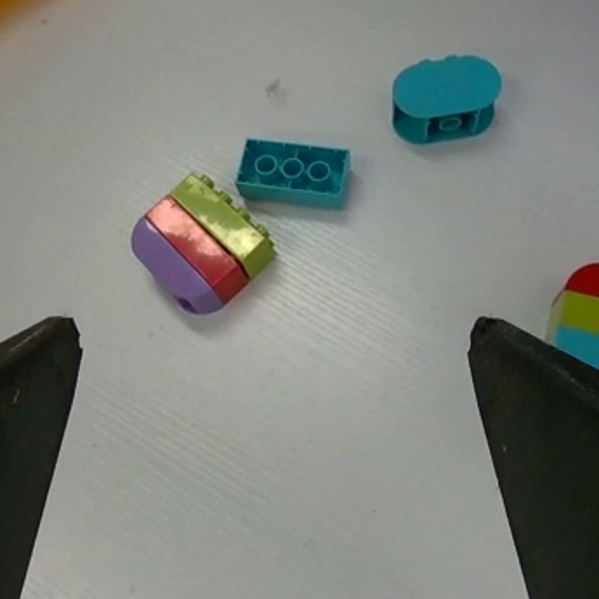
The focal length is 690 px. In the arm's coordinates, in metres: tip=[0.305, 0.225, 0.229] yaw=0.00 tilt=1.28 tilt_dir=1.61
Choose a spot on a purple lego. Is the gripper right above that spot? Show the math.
Purple lego: pixel (165, 264)
Going straight down, the gripper lands at: (335, 454)
Offset right in the picture ≈ -0.089 m
Offset up in the picture ≈ 0.099 m
Picture right, in the arm's axes = (cos(yaw), sin(yaw)) = (cos(0.00), sin(0.00)) = (1.000, 0.000)
Picture up, in the arm's axes = (-sin(yaw), cos(yaw)) = (0.000, 1.000)
Move = offset right × picture right + offset up × picture up = -0.089 × (1.000, 0.000) + 0.099 × (0.000, 1.000) = (-0.089, 0.099) m
New position = tip + move = (0.305, 0.225) + (-0.089, 0.099) = (0.216, 0.324) m
Distance to move = √((-0.089)² + 0.099²) = 0.133 m
Lined up (within 0.02 m)? 0.133 ≥ 0.02, so no
